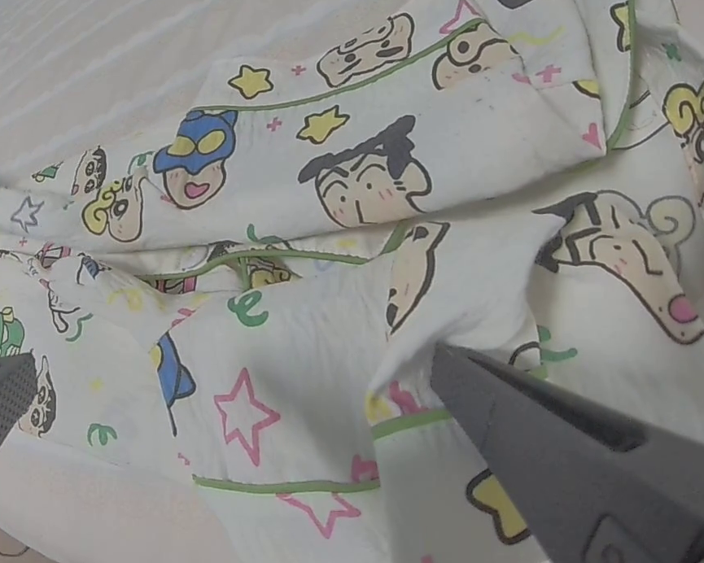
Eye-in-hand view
Operator: Say which is more distant from the camera: the point at (505, 168) or the point at (212, 213). Reply in plain English.
Robot: The point at (212, 213) sits farther back.
Operator: What's the 3D distance the point at (344, 192) to the point at (505, 168)? Reply in plain English.
Robot: Around 4.8 centimetres.
Operator: Find the depth of the point at (344, 192). Reply in plain English.
Robot: 13.1 centimetres from the camera.
